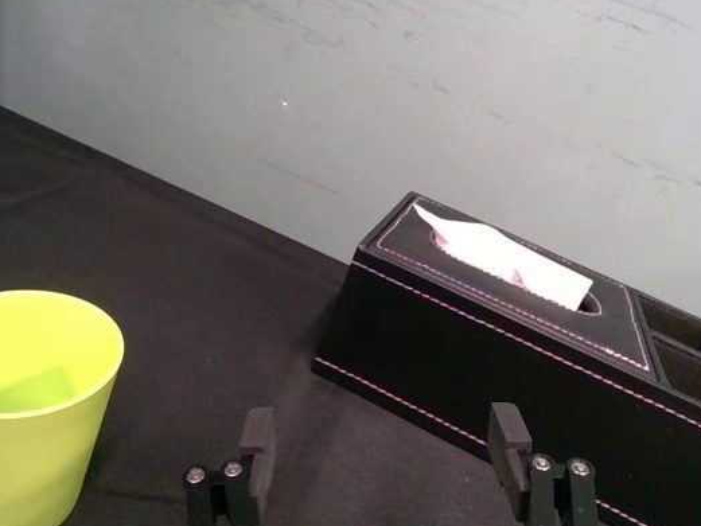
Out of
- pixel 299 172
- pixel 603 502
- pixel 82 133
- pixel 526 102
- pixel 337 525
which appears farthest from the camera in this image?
pixel 82 133

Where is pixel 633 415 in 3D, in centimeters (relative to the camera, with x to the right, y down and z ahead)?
(14.8, 8.0, 27.8)

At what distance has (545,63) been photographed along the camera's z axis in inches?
23.37

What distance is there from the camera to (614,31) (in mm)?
561

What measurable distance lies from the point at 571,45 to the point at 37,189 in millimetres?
551

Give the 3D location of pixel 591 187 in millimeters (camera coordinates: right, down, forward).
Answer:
(286, -90, 628)

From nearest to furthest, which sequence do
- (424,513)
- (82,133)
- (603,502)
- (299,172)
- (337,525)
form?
(337,525) → (424,513) → (603,502) → (299,172) → (82,133)

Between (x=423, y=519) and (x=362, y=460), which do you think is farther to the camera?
(x=362, y=460)

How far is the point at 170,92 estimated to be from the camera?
0.764 m

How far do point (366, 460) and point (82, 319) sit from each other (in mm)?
168

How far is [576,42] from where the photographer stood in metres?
0.576

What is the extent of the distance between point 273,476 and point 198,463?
3.8cm

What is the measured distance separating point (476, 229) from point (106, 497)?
0.851 ft

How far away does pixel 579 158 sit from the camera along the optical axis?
2.033 ft

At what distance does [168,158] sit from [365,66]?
0.343 meters

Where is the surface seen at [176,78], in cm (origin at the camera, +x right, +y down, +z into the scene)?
(-25.0, -26.5, 75.3)

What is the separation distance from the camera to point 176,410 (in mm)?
281

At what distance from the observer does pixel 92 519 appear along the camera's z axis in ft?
0.721

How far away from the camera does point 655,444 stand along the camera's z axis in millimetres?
280

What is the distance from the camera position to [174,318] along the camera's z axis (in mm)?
342

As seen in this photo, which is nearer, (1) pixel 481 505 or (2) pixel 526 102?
(1) pixel 481 505

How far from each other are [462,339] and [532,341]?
0.037m

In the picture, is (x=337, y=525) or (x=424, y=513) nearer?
(x=337, y=525)
